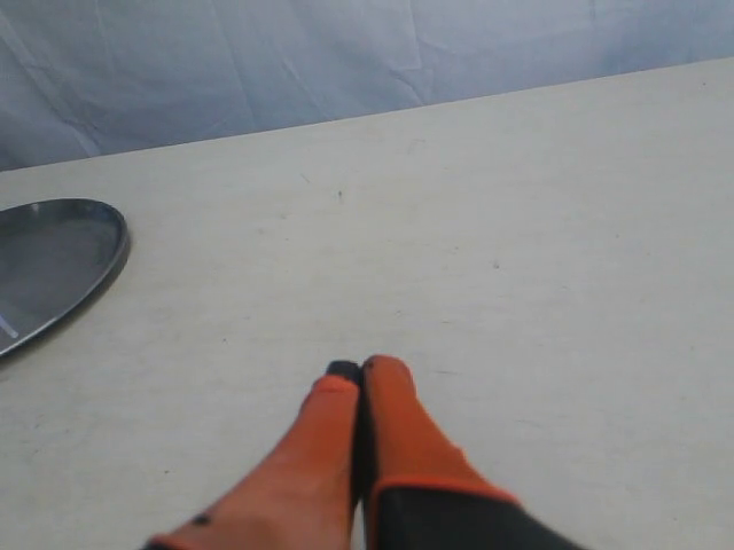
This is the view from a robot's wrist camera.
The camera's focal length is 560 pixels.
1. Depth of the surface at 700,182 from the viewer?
about 44 cm
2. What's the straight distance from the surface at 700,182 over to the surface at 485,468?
about 30 cm
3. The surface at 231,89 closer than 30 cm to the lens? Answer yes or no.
no
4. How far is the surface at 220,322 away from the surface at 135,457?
about 11 cm
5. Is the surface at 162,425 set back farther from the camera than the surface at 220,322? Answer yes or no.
no
